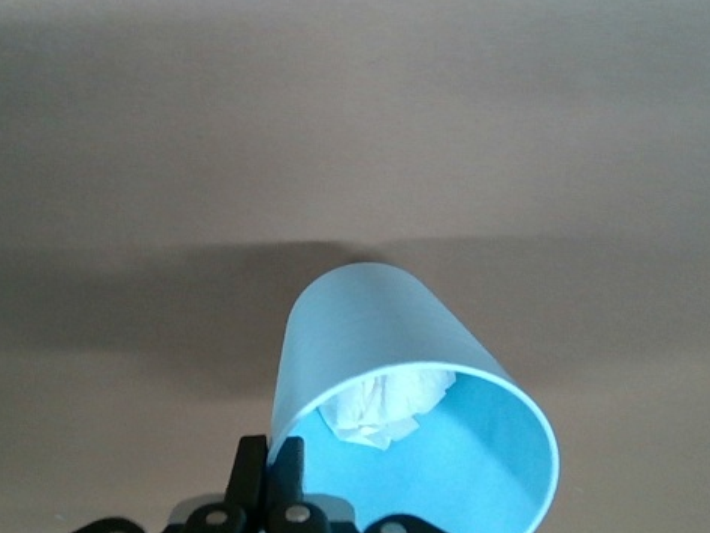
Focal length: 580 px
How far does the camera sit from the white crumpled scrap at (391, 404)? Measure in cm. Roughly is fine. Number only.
21
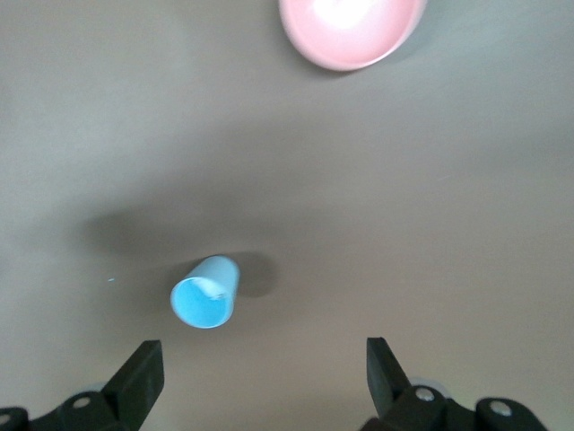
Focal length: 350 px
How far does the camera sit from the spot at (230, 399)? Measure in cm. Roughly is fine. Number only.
60
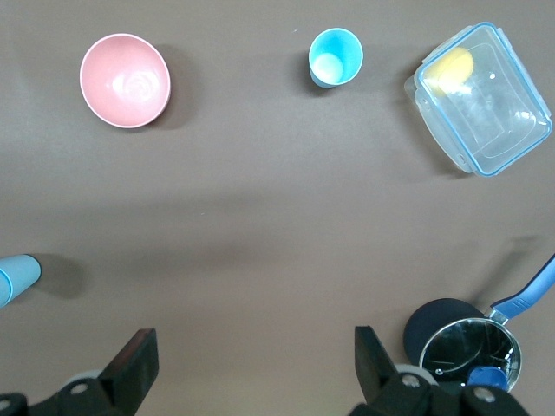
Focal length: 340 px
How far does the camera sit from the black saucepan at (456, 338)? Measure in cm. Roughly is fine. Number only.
60
